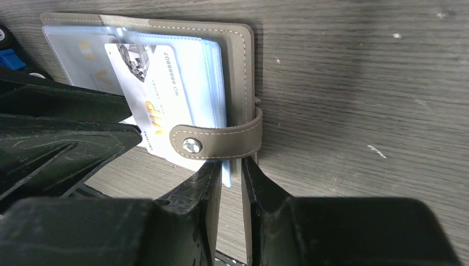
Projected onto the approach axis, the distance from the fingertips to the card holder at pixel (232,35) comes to 1.9 cm.
